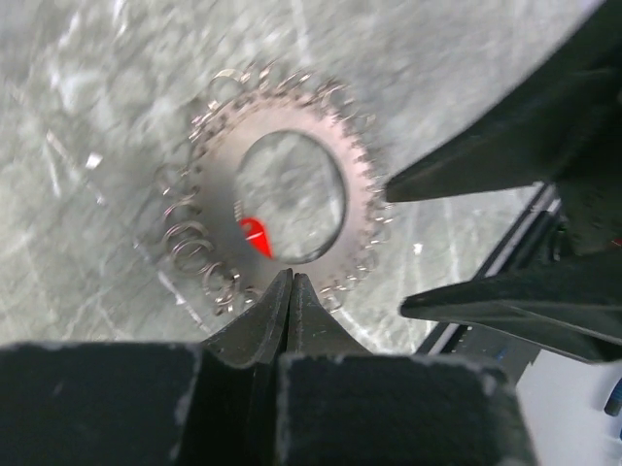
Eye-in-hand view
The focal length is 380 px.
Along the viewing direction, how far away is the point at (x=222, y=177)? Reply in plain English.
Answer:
The point at (x=222, y=177) sits 22.1 centimetres from the camera.
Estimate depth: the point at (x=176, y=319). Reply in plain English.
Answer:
The camera is separated from the point at (x=176, y=319) by 21.2 centimetres.
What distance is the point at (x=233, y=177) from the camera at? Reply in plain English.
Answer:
Measured from the camera, the point at (x=233, y=177) is 22.5 centimetres away.
